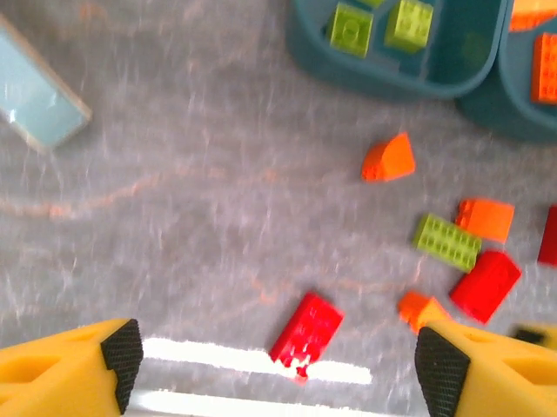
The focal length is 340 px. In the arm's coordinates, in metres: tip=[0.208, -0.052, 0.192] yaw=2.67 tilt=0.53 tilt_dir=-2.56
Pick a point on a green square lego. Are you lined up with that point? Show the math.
Green square lego: pixel (349, 30)
Spot straight below the gripper: (216, 255)
Error right in the picture ≈ 0.106 m
Error up in the picture ≈ 0.180 m
Picture right, in the arm's axes = (cos(yaw), sin(yaw)) = (cos(2.67), sin(2.67)) = (-0.891, 0.454)
Picture up, in the arm's axes = (-sin(yaw), cos(yaw)) = (-0.454, -0.891)
Move = error right × picture right + error up × picture up = 0.106 × (-0.891, 0.454) + 0.180 × (-0.454, -0.891) = (-0.176, -0.112) m
Goal = tip + move = (0.208, -0.052) + (-0.176, -0.112) = (0.032, -0.164) m
Distance to move = √((-0.176)² + (-0.112)²) = 0.209 m
Lined up (within 0.02 m)? 0.209 ≥ 0.02, so no
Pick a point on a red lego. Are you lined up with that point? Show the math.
Red lego: pixel (305, 339)
Spot straight below the gripper: (216, 255)
Error right in the picture ≈ 0.067 m
Error up in the picture ≈ -0.067 m
Picture right, in the arm's axes = (cos(yaw), sin(yaw)) = (cos(2.67), sin(2.67)) = (-0.891, 0.454)
Picture up, in the arm's axes = (-sin(yaw), cos(yaw)) = (-0.454, -0.891)
Move = error right × picture right + error up × picture up = 0.067 × (-0.891, 0.454) + (-0.067) × (-0.454, -0.891) = (-0.029, 0.090) m
Goal = tip + move = (0.208, -0.052) + (-0.029, 0.090) = (0.179, 0.038) m
Distance to move = √((-0.029)² + 0.090²) = 0.095 m
Lined up (within 0.02 m)? 0.095 ≥ 0.02, so no
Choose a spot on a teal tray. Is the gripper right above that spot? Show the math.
Teal tray: pixel (499, 104)
Spot straight below the gripper: (216, 255)
Error right in the picture ≈ 0.224 m
Error up in the picture ≈ 0.119 m
Picture right, in the arm's axes = (cos(yaw), sin(yaw)) = (cos(2.67), sin(2.67)) = (-0.891, 0.454)
Picture up, in the arm's axes = (-sin(yaw), cos(yaw)) = (-0.454, -0.891)
Move = error right × picture right + error up × picture up = 0.224 × (-0.891, 0.454) + 0.119 × (-0.454, -0.891) = (-0.254, -0.004) m
Goal = tip + move = (0.208, -0.052) + (-0.254, -0.004) = (-0.046, -0.056) m
Distance to move = √((-0.254)² + (-0.004)²) = 0.254 m
Lined up (within 0.02 m)? 0.254 ≥ 0.02, so no
